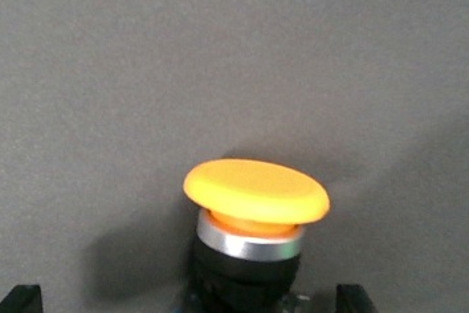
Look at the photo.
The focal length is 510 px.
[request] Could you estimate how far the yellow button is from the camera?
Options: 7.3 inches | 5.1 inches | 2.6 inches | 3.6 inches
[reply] 5.1 inches
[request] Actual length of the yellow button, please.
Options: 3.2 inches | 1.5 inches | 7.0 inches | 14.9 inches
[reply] 1.5 inches
